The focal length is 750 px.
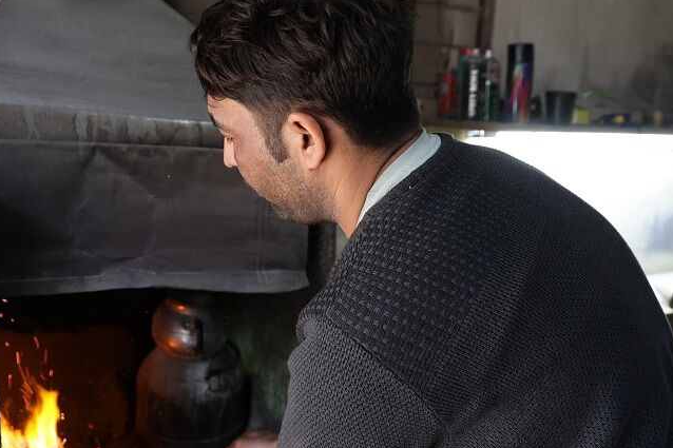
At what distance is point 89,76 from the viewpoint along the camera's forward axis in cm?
196

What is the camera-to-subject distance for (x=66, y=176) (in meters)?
1.83

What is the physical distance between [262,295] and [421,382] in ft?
5.63

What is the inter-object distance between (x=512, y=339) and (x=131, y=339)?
2.12 m

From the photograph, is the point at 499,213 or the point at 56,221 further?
the point at 56,221

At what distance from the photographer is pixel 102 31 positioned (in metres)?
2.12

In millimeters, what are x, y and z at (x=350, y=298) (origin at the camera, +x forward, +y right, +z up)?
(1106, 19, -109)

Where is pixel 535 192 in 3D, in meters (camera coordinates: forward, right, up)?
(1.25, 0.31, 0.05)

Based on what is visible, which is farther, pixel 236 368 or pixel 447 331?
pixel 236 368

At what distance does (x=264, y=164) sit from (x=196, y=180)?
2.36 ft

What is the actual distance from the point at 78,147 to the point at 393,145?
3.00 feet

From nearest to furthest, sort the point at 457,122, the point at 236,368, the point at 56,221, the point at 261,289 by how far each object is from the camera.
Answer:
the point at 56,221, the point at 261,289, the point at 236,368, the point at 457,122

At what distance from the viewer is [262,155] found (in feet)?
4.47

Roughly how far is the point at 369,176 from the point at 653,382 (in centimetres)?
54

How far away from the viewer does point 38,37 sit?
1.97 m

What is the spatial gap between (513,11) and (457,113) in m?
0.79

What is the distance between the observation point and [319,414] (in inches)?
43.7

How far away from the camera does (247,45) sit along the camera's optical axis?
125cm

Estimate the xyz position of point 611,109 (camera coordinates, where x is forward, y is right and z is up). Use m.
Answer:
(4.64, 1.60, 0.68)

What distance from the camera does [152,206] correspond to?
1982 mm

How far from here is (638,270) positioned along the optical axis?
51.1 inches

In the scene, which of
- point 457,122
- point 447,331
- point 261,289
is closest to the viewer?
point 447,331

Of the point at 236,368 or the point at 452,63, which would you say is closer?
the point at 236,368
